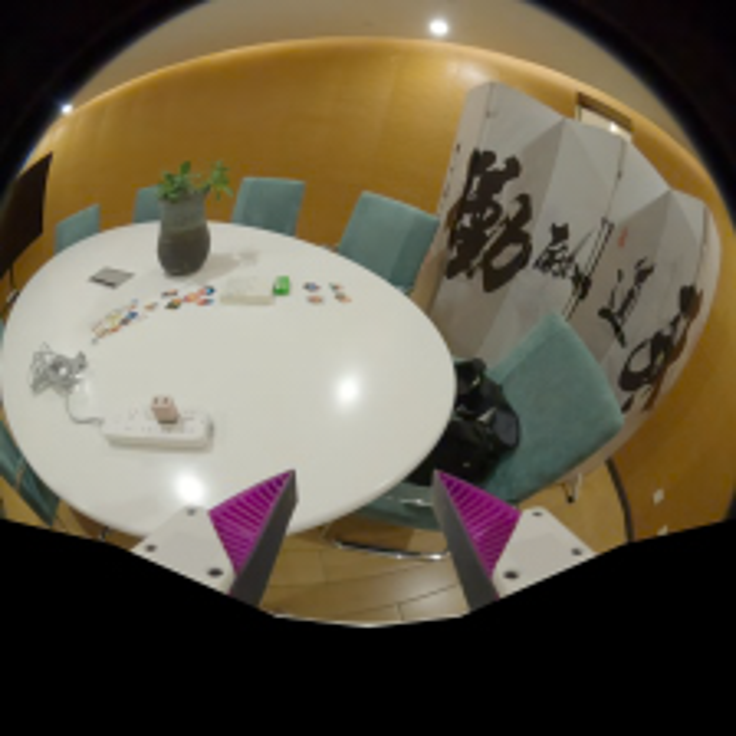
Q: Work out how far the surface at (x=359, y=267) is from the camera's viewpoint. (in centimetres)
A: 105.5 cm
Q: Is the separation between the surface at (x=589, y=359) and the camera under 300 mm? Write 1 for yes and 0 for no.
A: 0
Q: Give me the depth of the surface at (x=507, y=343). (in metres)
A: 1.532 m
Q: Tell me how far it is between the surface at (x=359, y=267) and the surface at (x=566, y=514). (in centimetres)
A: 182.9 cm
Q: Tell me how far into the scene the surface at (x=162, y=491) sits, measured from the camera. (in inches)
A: 12.9 in
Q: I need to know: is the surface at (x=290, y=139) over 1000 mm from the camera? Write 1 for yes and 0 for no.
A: 1
